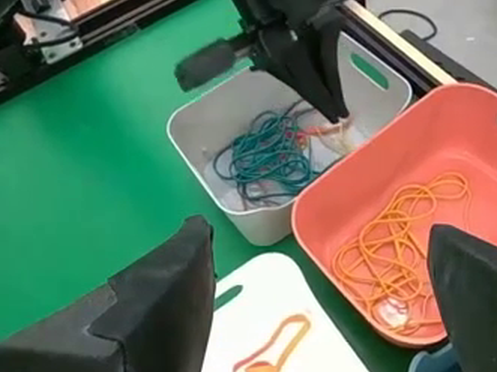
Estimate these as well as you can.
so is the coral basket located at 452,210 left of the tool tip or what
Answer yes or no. No.
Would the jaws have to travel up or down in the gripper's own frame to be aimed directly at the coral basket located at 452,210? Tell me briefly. Shift down.
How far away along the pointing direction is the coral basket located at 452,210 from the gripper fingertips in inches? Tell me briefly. I'd say 11.5 inches.
